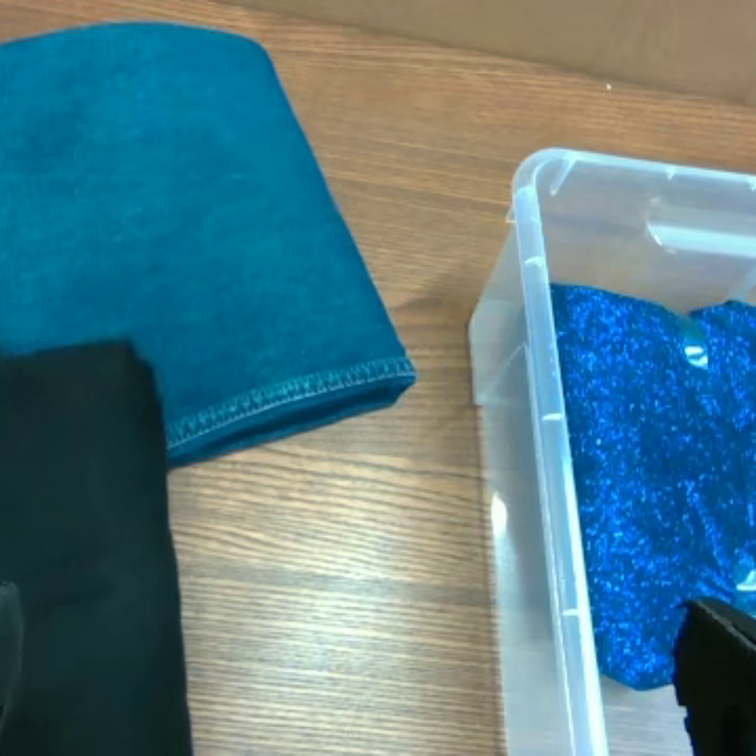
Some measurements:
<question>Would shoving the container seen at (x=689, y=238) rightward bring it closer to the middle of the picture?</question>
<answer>no</answer>
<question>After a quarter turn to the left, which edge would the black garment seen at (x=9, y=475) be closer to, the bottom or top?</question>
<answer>bottom</answer>
